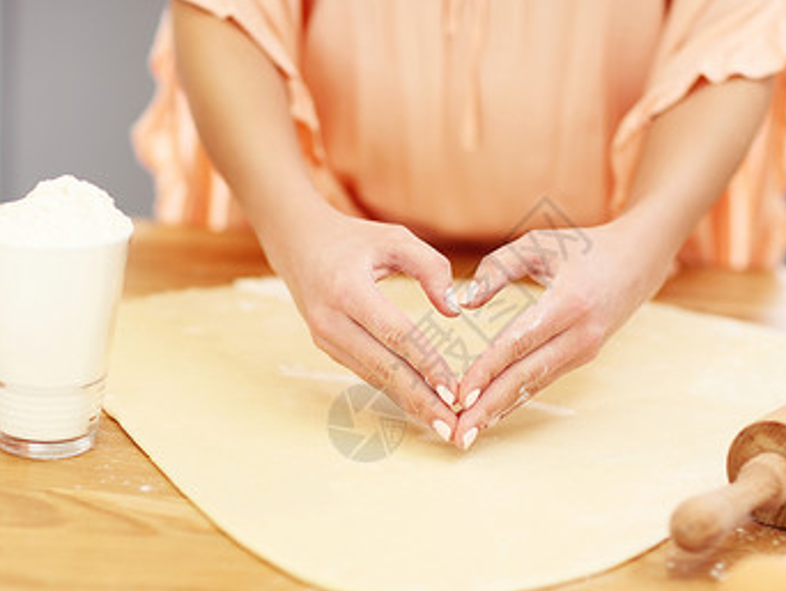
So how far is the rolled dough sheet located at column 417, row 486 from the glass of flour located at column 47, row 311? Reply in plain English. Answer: Roughly 0.21 m in a straight line.
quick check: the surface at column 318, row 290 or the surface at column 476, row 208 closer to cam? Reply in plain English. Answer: The surface at column 318, row 290 is the nearer one.
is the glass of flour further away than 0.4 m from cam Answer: Yes.
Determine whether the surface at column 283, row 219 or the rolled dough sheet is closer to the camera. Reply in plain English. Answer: The closer one is the rolled dough sheet.
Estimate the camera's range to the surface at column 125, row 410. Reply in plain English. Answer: Somewhere near 1.10 m.
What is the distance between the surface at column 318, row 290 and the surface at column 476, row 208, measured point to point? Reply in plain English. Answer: That's roughly 0.38 m.
